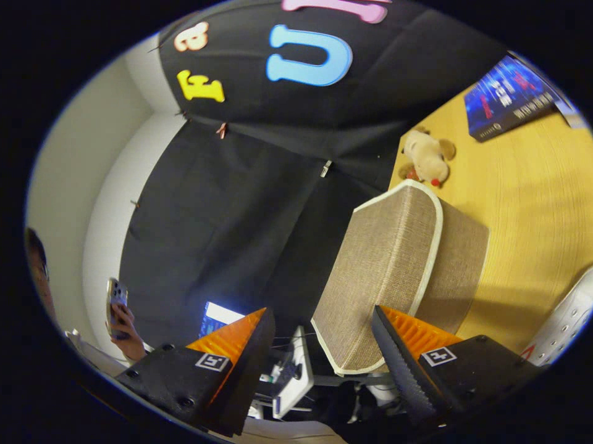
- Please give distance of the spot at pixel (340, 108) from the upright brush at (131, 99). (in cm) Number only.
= Not visible.
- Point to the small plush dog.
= (429, 157)
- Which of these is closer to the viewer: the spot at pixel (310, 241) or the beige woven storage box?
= beige woven storage box
